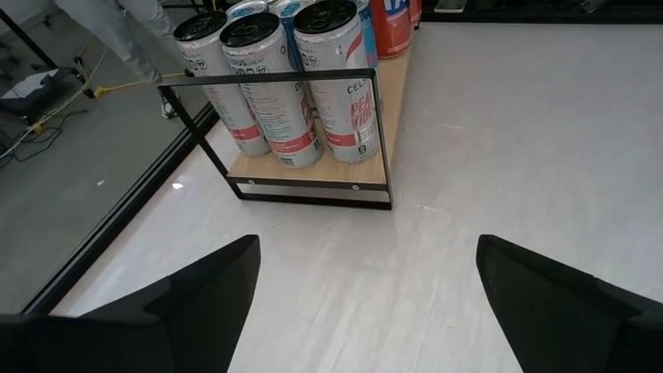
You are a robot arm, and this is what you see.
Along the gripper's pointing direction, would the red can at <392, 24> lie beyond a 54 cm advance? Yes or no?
no

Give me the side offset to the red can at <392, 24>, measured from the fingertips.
Estimate: 6.5 cm right.

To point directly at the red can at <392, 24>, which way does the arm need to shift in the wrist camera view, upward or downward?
Nudge it up.

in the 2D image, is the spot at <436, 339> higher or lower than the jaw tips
In the 2D image, the spot at <436, 339> appears lower than the jaw tips.

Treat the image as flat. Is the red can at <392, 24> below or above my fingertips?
The red can at <392, 24> appears above the fingertips in the image.

